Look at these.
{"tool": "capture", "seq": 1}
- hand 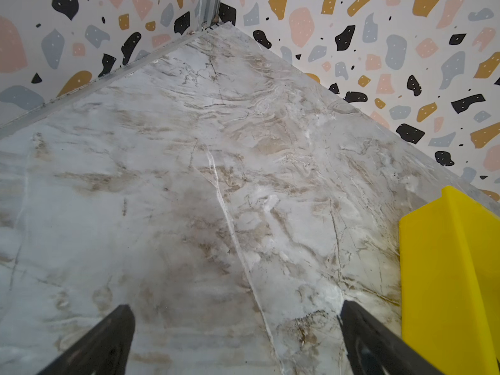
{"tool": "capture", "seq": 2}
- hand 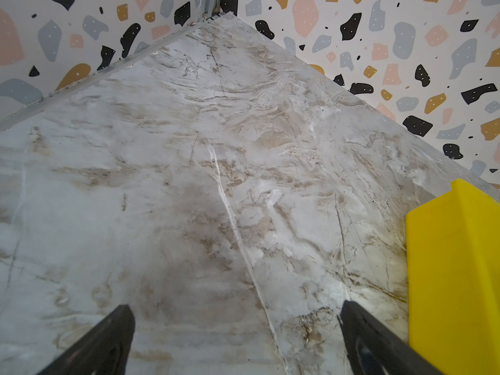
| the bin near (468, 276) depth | 0.20 m |
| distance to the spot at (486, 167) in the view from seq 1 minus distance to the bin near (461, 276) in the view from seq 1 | 0.30 m |
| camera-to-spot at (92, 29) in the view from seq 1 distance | 0.27 m |
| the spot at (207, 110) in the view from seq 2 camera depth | 0.28 m |
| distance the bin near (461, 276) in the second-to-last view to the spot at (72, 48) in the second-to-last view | 0.49 m |
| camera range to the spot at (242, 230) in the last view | 0.21 m |
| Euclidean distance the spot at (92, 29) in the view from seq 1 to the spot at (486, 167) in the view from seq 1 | 0.79 m |
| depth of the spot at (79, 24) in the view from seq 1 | 0.26 m |
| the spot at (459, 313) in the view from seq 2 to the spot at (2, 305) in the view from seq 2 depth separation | 0.07 m |
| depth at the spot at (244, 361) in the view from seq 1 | 0.16 m |
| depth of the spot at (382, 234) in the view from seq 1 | 0.30 m |
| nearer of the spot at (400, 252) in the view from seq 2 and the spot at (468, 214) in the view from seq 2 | The spot at (468, 214) in the view from seq 2 |
